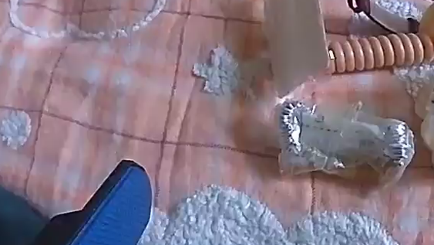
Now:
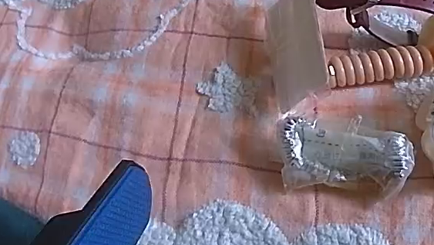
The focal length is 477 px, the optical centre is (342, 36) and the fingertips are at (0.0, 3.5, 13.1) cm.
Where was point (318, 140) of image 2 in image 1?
[317, 125]
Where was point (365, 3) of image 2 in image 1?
out of view
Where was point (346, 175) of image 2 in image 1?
[344, 162]
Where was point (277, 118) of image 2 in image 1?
[274, 102]
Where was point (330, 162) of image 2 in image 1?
[329, 149]
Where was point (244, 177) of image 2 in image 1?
[240, 162]
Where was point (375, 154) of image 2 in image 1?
[375, 142]
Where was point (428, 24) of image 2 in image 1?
[429, 11]
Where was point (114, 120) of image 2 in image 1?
[107, 101]
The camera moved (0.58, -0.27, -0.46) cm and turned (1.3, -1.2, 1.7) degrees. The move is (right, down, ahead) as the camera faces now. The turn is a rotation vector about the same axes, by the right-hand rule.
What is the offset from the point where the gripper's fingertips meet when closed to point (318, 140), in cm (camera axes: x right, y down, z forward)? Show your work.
Same point in image 1: (317, 125)
Lens distortion: small
Corrected for the turn = (317, 125) rotated by (-1.3, 1.2, -1.7) degrees = (330, 137)
Disparity in x = 330 - 318 = 12 px
Pixels from centre = 330 - 342 = -12 px
Depth = (focal length * move right - pixels from centre * move ahead) / disparity = (477 * 0.58 - (-12) * (-0.46)) / 12 = (276.66 - 5.52) / 12 = 271.14 / 12 = 22.6 cm
Right of the camera = (x - centre x) * depth / focal length = (318 - 342) * 22.6 / 477 = -1.1 cm
Down from the camera = (y - centre y) * depth / focal length = (140 - 36) * 22.6 / 477 = 4.9 cm
Offset = (right, down, depth) - fingertips = (-1.1, 4.9, 22.6) - (0.0, 3.5, 13.1) = (-1.1, 1.4, 9.5) cm
Between the fingers? no
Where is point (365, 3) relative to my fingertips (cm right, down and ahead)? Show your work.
Same point in image 1: out of view, so can't triangulate
Depth by eye ≈ 25.4 cm
Right of the camera = (x - centre x) * depth / focal length = (365 - 342) * 25.4 / 477 = 1.2 cm
Down from the camera = (y - centre y) * depth / focal length = (3 - 36) * 25.4 / 477 = -1.8 cm
Offset = (right, down, depth) - fingertips = (1.2, -1.8, 25.4) - (0.0, 3.5, 13.1) = (1.2, -5.3, 12.3) cm
Between the fingers? no
